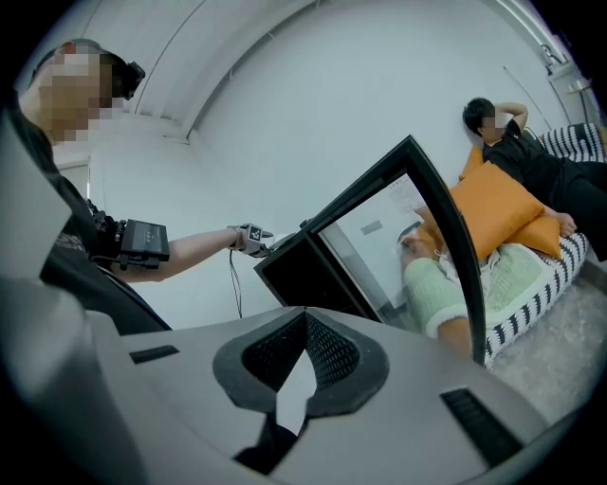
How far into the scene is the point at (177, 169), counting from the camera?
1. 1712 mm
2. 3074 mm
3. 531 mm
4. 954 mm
4
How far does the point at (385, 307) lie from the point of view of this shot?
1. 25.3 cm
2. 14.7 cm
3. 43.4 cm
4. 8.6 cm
3
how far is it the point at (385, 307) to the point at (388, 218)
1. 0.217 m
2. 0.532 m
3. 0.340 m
3
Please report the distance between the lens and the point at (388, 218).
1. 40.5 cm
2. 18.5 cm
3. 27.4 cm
3
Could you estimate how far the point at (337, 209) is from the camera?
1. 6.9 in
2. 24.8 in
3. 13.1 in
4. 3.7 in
3
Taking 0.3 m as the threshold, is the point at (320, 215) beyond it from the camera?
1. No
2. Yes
2
